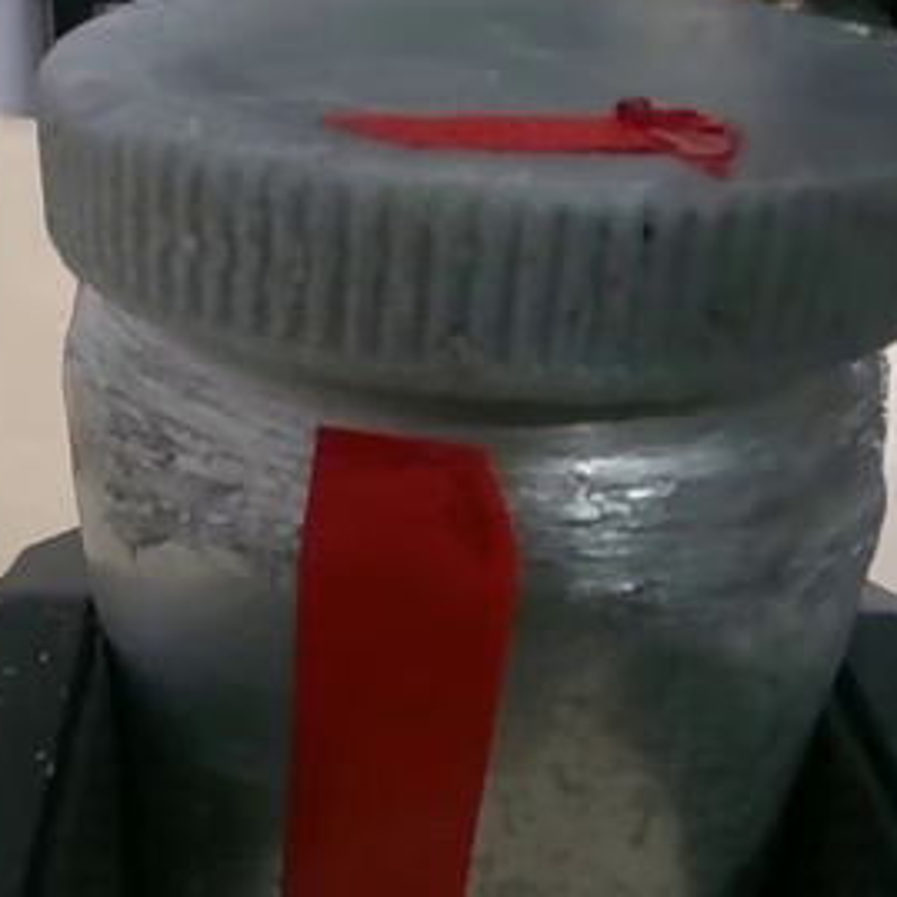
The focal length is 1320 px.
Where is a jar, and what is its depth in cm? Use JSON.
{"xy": [455, 668], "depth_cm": 5.9}
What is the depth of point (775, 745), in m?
0.066
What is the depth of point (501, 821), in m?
0.063
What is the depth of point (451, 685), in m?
0.059
